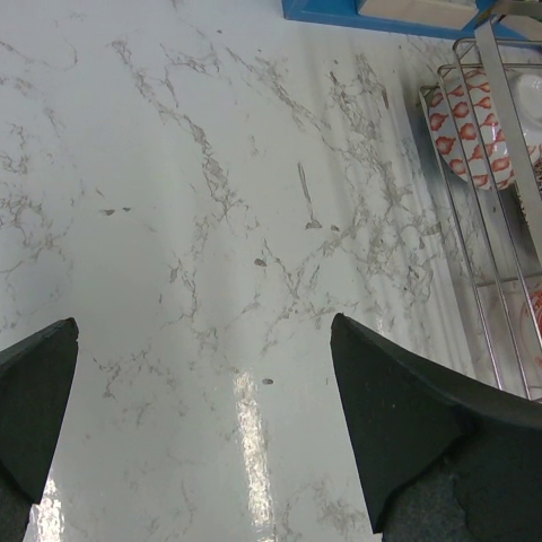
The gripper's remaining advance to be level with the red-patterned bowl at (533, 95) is 27.0 cm.
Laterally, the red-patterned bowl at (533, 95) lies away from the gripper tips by 27.8 cm right.
